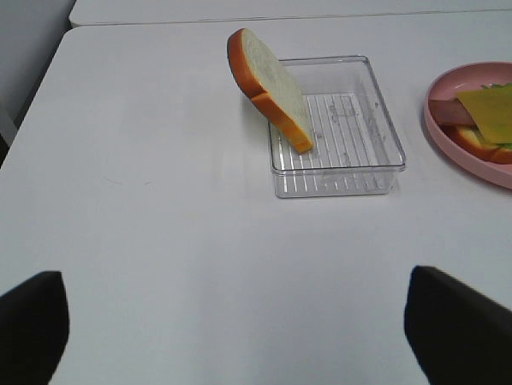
The lateral and vertical move bringing the gripper in line with the bread slice at pixel column 259, row 75 is 1.1 inches to the right and 1.0 inches up.
The sideways correction needed to align the end effector with the crust at pixel column 301, row 141 is 3.1 inches to the right.
